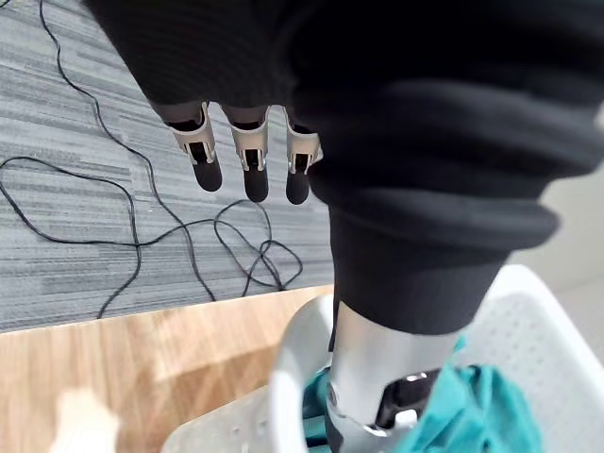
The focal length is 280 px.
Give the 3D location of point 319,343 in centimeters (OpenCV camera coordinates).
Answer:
(0.3, 3.8, 10.0)

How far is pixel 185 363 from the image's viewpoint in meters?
0.190

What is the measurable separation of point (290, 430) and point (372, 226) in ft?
0.223

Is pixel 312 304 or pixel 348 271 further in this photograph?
pixel 312 304

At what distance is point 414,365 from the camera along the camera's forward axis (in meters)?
0.063

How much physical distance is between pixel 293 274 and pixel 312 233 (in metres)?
0.230

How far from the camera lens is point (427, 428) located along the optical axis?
5.84 inches

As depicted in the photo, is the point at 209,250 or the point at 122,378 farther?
the point at 209,250

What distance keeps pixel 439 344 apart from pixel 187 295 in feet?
2.391

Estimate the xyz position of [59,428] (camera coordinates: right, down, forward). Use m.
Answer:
(-0.124, 0.096, 0.139)

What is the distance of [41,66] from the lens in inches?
30.64

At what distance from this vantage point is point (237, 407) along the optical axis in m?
0.109

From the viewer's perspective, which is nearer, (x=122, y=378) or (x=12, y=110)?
(x=122, y=378)

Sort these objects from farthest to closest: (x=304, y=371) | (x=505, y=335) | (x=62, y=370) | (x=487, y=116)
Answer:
1. (x=505, y=335)
2. (x=62, y=370)
3. (x=304, y=371)
4. (x=487, y=116)

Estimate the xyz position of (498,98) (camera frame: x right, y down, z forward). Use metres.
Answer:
(0.028, -0.020, 0.042)

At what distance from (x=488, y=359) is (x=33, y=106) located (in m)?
1.054

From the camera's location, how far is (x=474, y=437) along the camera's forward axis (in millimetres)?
161

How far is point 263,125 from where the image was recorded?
139mm

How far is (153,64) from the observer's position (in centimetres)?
6.3

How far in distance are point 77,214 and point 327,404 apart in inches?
30.70

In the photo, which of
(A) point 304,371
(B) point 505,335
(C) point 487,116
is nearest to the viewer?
(C) point 487,116

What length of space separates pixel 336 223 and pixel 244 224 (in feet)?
2.910

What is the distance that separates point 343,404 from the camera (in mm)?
74
